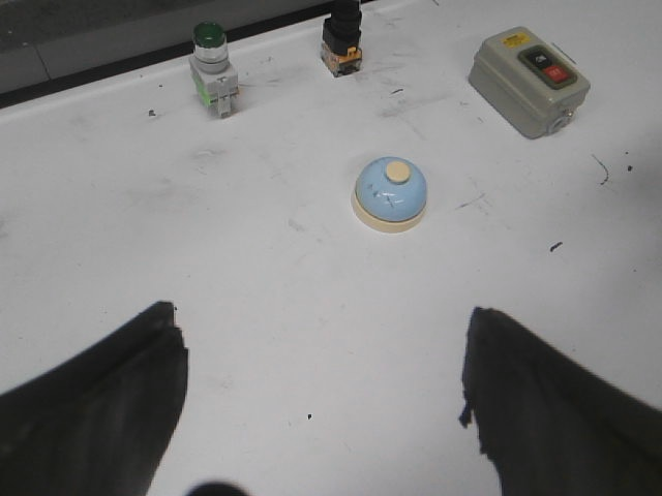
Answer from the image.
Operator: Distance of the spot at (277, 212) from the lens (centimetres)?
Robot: Roughly 41.7 centimetres from the viewpoint.
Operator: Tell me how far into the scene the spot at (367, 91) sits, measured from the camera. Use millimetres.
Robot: 504 millimetres, roughly.
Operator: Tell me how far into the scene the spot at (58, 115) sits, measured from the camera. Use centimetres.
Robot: The depth is 44.8 centimetres.
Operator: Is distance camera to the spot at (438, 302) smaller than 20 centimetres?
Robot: No.
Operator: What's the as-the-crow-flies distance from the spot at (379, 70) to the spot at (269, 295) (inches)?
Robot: Best guess: 10.7 inches.
